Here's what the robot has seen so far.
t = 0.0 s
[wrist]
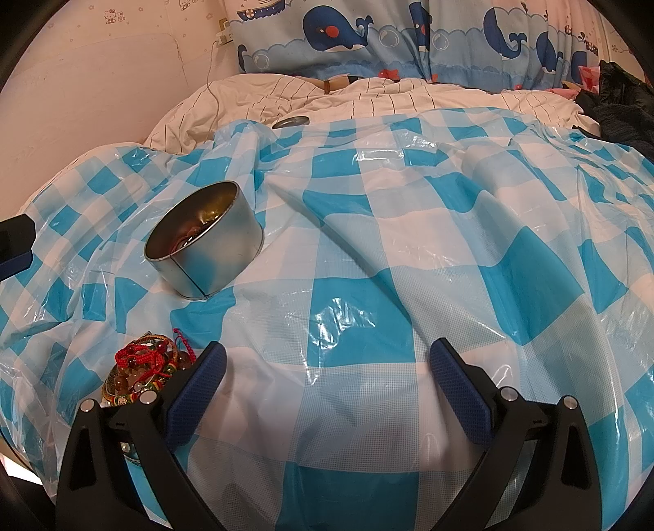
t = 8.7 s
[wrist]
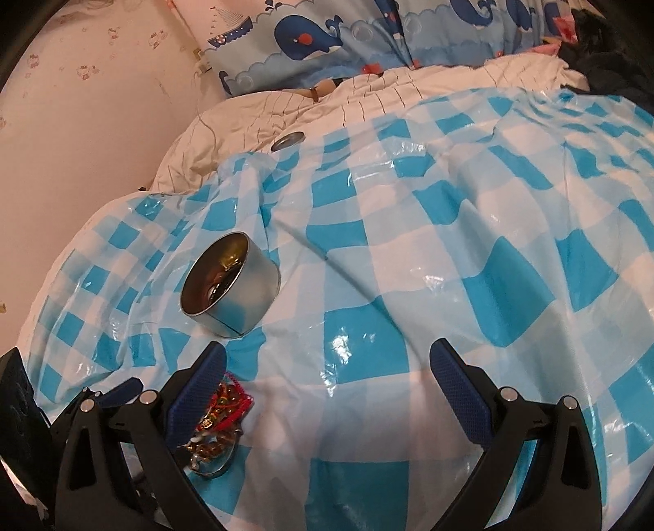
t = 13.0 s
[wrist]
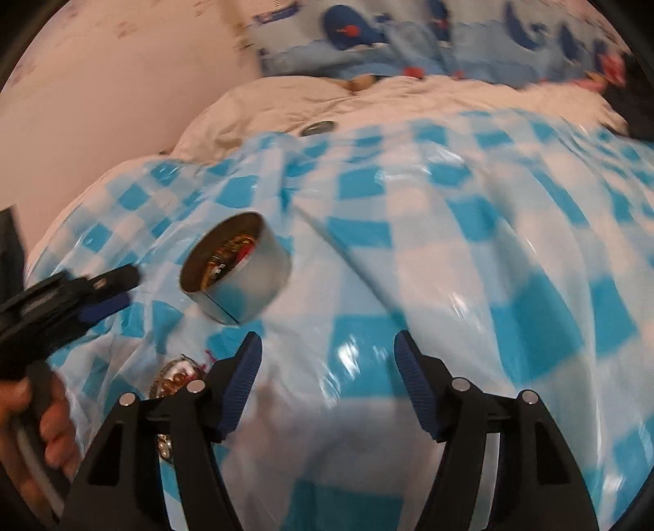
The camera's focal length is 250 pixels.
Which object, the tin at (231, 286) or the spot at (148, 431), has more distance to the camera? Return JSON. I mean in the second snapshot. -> {"value": "tin at (231, 286)"}
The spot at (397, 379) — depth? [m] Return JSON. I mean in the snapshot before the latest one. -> {"value_m": 0.139}
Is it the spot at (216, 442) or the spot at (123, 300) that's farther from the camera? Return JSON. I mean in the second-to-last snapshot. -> {"value": "spot at (123, 300)"}
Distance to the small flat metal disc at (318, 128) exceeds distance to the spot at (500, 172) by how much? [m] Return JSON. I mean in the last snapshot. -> {"value_m": 0.421}
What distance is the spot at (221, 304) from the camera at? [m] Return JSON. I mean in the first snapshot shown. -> {"value_m": 0.165}
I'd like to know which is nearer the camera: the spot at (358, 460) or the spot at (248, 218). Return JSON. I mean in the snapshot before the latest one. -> {"value": "spot at (358, 460)"}
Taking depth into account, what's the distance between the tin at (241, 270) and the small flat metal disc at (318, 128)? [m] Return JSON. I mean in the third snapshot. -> {"value_m": 0.586}
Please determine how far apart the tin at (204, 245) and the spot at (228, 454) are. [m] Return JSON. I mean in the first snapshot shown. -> {"value_m": 0.133}
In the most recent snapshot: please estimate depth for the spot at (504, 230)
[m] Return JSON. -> {"value_m": 0.153}
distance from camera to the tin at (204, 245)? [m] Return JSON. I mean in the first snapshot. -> {"value_m": 0.161}
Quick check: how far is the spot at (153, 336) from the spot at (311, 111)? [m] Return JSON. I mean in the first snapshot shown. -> {"value_m": 0.738}
